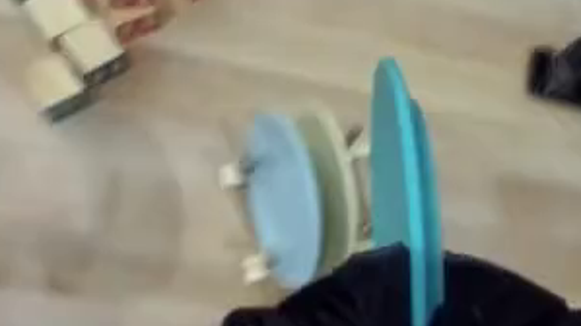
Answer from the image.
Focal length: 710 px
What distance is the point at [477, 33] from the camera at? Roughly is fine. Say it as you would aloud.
fifty-nine centimetres
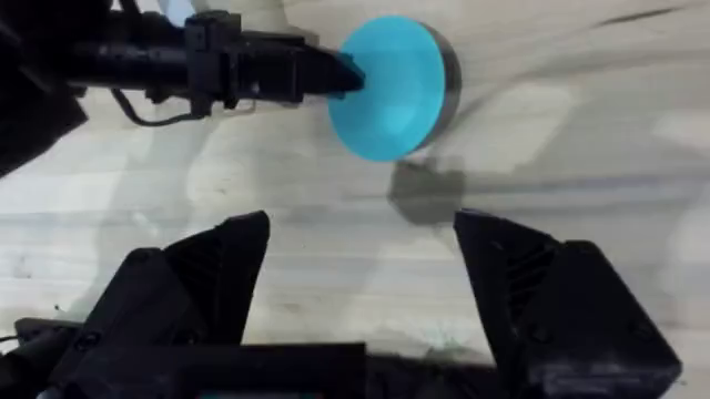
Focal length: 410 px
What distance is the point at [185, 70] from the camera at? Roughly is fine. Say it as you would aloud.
twenty-nine centimetres
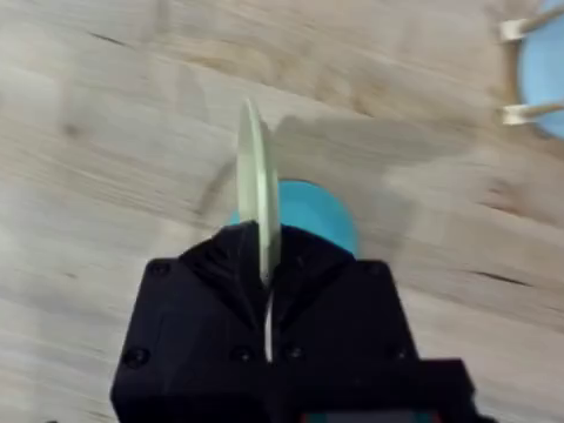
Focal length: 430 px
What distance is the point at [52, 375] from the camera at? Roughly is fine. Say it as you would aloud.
thirty-nine centimetres
